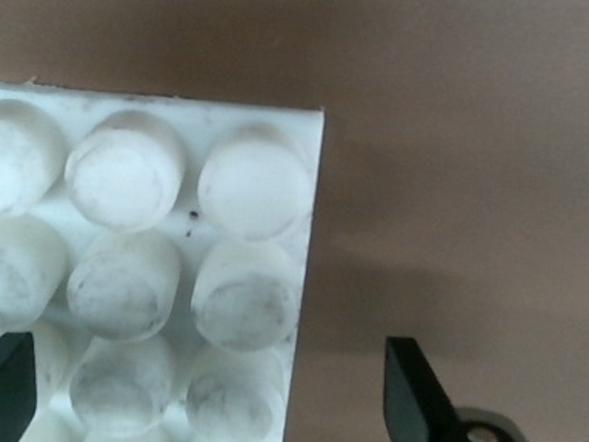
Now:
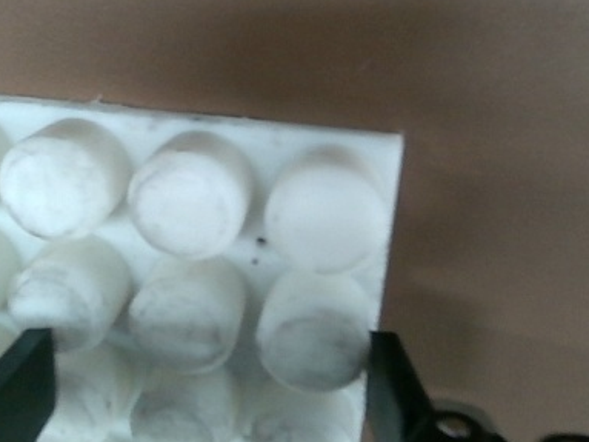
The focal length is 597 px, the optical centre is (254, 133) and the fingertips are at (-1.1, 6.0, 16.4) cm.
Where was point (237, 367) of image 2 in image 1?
[173, 333]
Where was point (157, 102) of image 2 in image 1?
[91, 83]
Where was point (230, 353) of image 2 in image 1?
[166, 320]
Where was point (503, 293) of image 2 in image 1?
[420, 256]
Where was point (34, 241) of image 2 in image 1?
out of view
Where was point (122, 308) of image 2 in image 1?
[60, 283]
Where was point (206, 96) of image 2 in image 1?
[139, 77]
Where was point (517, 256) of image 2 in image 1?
[429, 220]
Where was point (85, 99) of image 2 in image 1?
[19, 81]
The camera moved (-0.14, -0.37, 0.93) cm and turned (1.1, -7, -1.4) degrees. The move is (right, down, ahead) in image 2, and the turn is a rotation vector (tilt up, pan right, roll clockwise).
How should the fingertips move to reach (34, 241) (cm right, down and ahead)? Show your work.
In image 1: out of view, so can't triangulate
Estimated depth ≈ 14.7 cm
Right of the camera = (x - centre x) × depth / focal length = (34 - 254) × 14.7 / 597 = -5.4 cm
Down from the camera = (y - centre y) × depth / focal length = (241 - 133) × 14.7 / 597 = 2.7 cm
Offset = (right, down, depth) - fingertips = (-5.4, 2.7, 14.7) - (-1.1, 6.0, 16.4) = (-4.3, -3.3, -1.7) cm
If I closed now, would that point be between the fingertips? no
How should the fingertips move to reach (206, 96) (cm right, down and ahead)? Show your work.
In image 1: (139, 77)
Lens distortion: small
Corrected for the turn = (139, 77) rotated by (-1.1, 7, 1.4) degrees = (215, 87)
Shift in x = 215 - 206 = 9 px, too small to triangulate
Estimated depth ≈ 15.0 cm
Right of the camera = (x - centre x) × depth / focal length = (206 - 254) × 15.0 / 597 = -1.2 cm
Down from the camera = (y - centre y) × depth / focal length = (96 - 133) × 15.0 / 597 = -0.9 cm
Offset = (right, down, depth) - fingertips = (-1.2, -0.9, 15.0) - (-1.1, 6.0, 16.4) = (-0.1, -6.9, -1.4) cm
If I closed now, would that point be between the fingertips? no
